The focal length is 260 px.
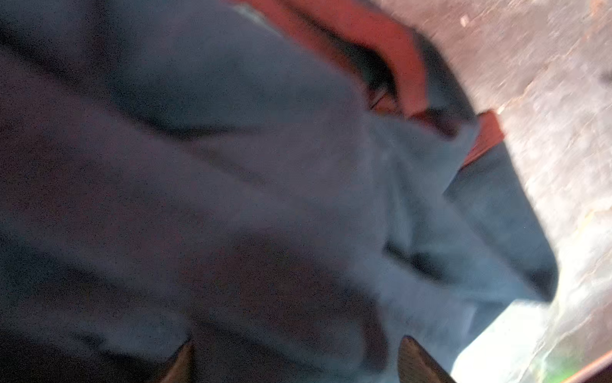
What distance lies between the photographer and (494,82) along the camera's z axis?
0.198m

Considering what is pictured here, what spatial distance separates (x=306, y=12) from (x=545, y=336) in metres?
0.287

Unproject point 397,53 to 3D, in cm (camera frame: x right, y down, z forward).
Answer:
(5.1, -7.2, 15.2)

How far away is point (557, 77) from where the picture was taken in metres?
0.213

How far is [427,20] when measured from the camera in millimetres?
184

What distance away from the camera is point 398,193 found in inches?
5.24

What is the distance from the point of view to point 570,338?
215mm

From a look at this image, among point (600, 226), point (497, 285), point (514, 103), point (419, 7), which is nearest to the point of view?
point (497, 285)

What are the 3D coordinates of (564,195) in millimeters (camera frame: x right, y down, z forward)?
(208, 3, 215)

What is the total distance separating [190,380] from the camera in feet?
0.272

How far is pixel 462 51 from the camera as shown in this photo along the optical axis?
0.626 feet

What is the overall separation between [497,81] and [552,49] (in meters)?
0.060

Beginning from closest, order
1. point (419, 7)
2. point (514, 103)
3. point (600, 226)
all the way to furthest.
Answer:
1. point (419, 7)
2. point (514, 103)
3. point (600, 226)

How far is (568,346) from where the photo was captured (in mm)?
215

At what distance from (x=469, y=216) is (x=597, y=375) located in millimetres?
200

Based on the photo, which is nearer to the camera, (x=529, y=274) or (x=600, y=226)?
(x=529, y=274)

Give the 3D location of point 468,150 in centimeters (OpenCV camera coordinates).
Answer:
(9.1, -2.1, 14.9)

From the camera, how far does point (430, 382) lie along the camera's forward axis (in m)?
0.071

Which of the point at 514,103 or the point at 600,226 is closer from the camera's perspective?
the point at 514,103

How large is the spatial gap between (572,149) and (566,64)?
0.208ft

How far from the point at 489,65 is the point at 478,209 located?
0.360 feet

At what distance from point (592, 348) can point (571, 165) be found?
0.147 meters

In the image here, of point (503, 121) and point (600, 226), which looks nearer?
point (503, 121)
